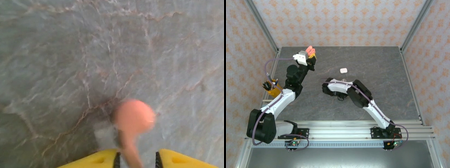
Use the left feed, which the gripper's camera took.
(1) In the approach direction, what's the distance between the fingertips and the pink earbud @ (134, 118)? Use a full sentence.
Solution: The forward distance from the fingertips along the tool axis to the pink earbud @ (134, 118) is 1.1 centimetres.
